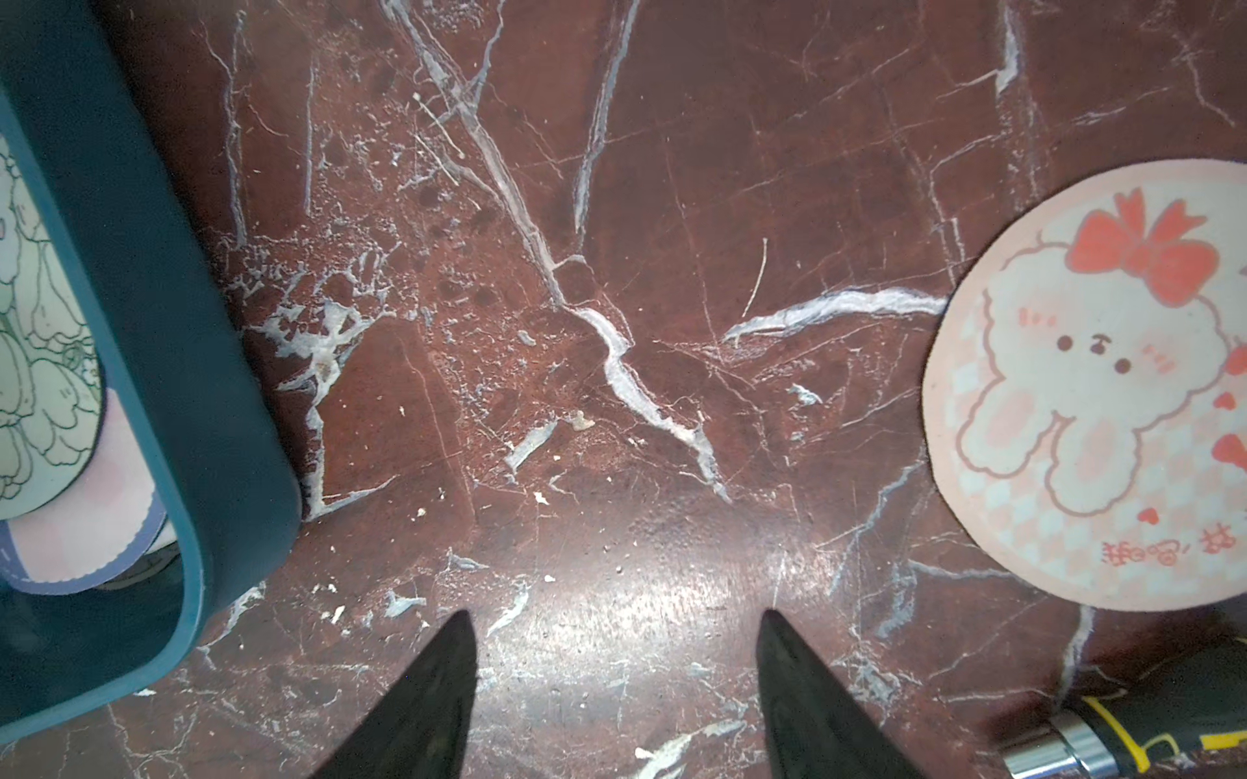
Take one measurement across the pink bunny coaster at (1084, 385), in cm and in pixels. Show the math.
Real span ≈ 17.2 cm
Edge pixels: (1084, 180), (1084, 602)
Apparent span = 602 - 180 = 422 px
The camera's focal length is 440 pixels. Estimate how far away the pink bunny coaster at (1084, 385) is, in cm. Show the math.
Depth = focal length · real span / apparent span = 440 · 17.2 / 422 = 17.9 cm
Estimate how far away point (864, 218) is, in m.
0.193
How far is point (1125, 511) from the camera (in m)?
0.192
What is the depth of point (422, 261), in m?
0.218
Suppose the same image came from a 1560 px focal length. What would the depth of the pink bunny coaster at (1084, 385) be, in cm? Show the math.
Depth = focal length · real span / apparent span = 1560 · 17.2 / 422 = 63.6 cm
